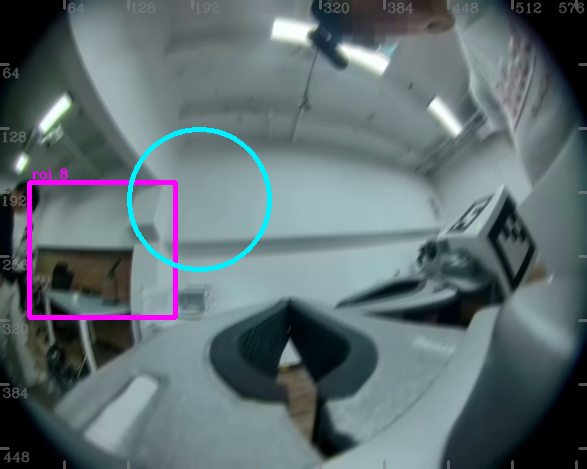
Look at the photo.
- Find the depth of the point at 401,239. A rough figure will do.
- I'd say 2.1 m.
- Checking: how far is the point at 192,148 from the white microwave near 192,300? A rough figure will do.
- Best guess: 2.1 m.
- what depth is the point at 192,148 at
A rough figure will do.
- I'd say 1.6 m.
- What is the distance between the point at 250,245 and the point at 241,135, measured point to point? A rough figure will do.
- Somewhere around 1.7 m.
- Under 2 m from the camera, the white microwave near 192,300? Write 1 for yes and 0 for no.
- 1
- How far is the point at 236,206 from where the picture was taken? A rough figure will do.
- Looks like 1.5 m.
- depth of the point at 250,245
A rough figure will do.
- The camera is 1.5 m from the point at 250,245.
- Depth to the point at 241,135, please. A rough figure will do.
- About 1.8 m.
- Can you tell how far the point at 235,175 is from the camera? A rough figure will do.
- That's 1.6 m.
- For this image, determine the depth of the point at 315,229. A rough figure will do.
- Estimated at 1.6 m.
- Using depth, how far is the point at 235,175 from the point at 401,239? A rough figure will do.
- About 2.8 m, straight-line.
